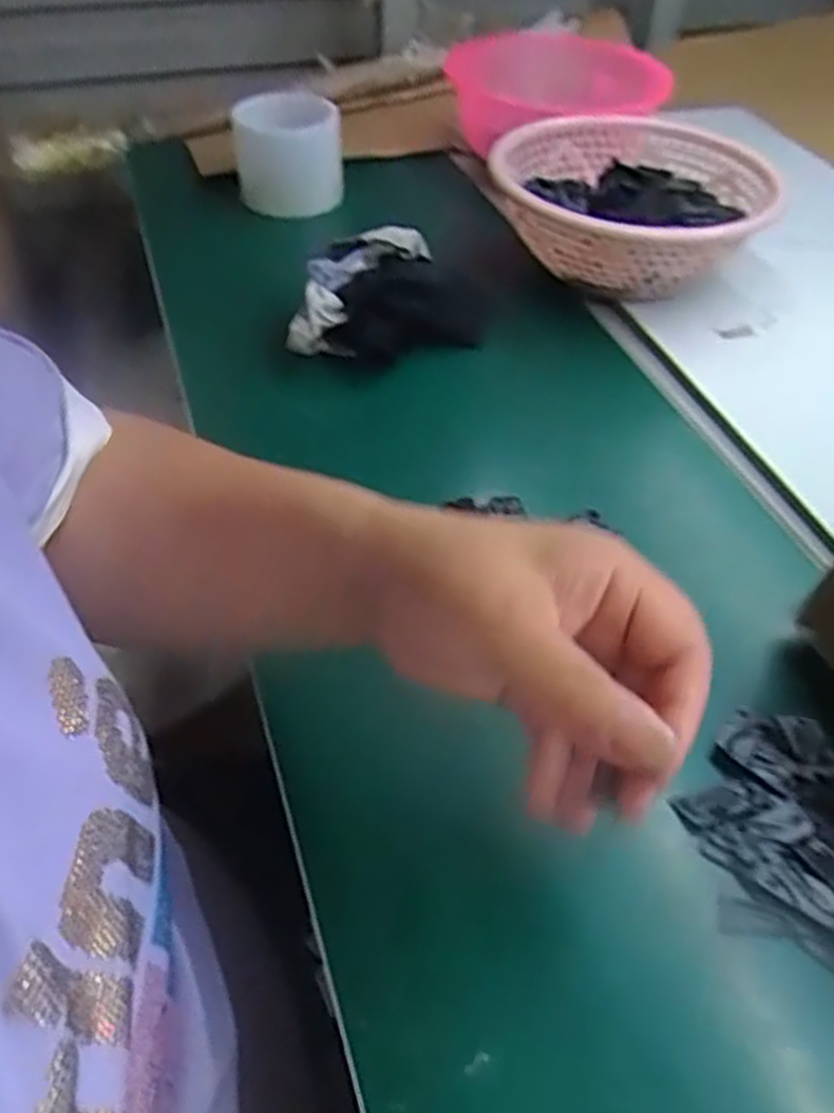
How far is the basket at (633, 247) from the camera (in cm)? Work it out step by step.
Opposite edges: (494, 184), (782, 184)
True span ≈ 22.1 cm
Span in pixels = 782 - 494 = 288 px
Focal length ≈ 850 px
Depth = focal length × true span / span in pixels = 850 × 22.1 / 288 = 65.2 cm
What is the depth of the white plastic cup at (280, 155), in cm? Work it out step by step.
Opposite edges: (287, 90), (287, 219)
True span ≈ 10.9 cm
Span in pixels = 219 - 90 = 129 px
Depth = focal length × true span / span in pixels = 850 × 10.9 / 129 = 71.8 cm
